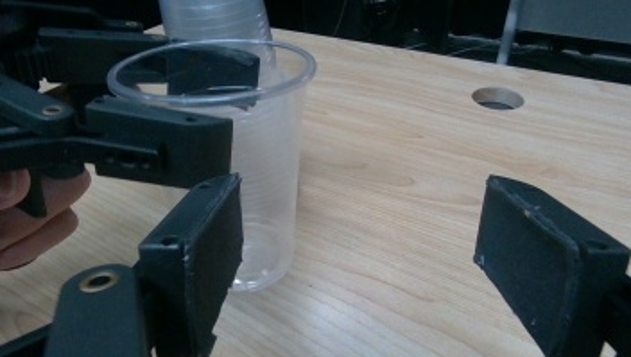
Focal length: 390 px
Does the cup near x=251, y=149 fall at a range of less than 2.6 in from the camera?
no
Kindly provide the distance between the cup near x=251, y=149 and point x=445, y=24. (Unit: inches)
69.1 in
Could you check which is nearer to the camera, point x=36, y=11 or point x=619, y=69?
point x=36, y=11
